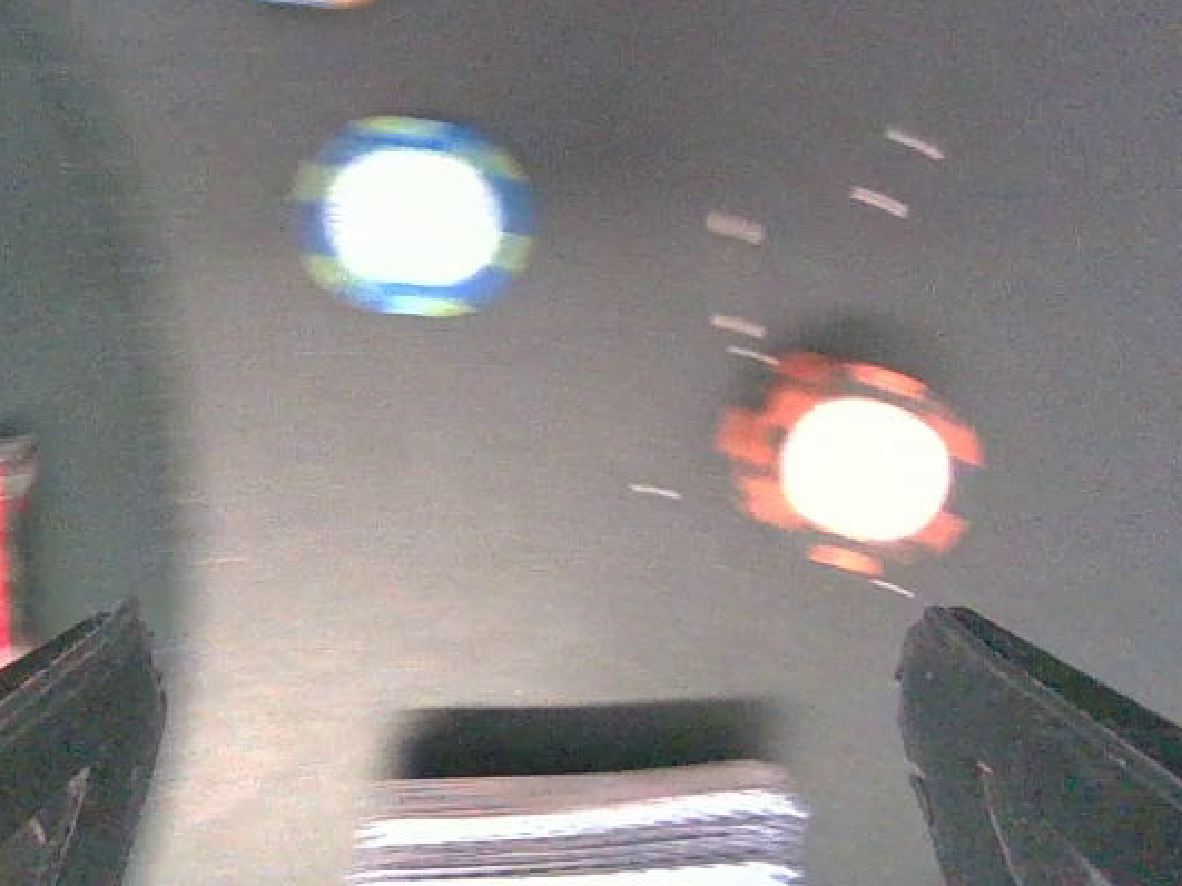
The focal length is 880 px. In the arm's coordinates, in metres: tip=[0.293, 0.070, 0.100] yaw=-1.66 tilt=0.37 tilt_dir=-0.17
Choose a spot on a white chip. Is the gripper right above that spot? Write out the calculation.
White chip: pixel (864, 468)
Where the gripper would land: (512, 476)
Offset right in the image ≈ 0.068 m
Offset up in the image ≈ 0.005 m
Image right, in the arm's axes = (cos(yaw), sin(yaw)) = (cos(-1.66), sin(-1.66)) = (-0.089, -0.996)
Image up, in the arm's axes = (-sin(yaw), cos(yaw)) = (0.996, -0.089)
Move = offset right × image right + offset up × image up = 0.068 × (-0.089, -0.996) + 0.005 × (0.996, -0.089) = (-0.001, -0.068) m
Goal = tip + move = (0.293, 0.070) + (-0.001, -0.068) = (0.292, 0.002) m
Length of the move = √((-0.001)² + (-0.068)²) = 0.068 m
Lined up (within 0.02 m)? 0.068 ≥ 0.02, so no
